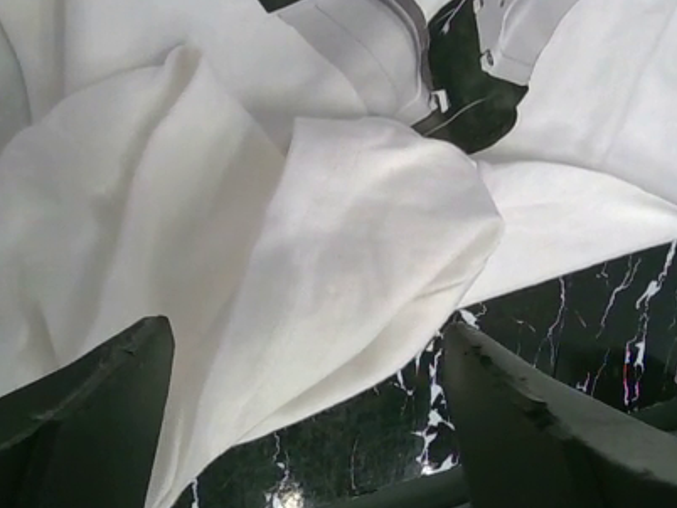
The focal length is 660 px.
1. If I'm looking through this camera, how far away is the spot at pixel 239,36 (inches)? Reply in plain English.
The spot at pixel 239,36 is at a depth of 8.1 in.
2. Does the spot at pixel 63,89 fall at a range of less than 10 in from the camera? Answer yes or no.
yes
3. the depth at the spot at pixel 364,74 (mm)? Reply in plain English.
Along the camera's viewing axis, the spot at pixel 364,74 is 236 mm out.
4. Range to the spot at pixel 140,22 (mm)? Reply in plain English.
Seen from the camera, the spot at pixel 140,22 lies at a depth of 189 mm.
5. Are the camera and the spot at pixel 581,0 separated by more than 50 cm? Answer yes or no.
no
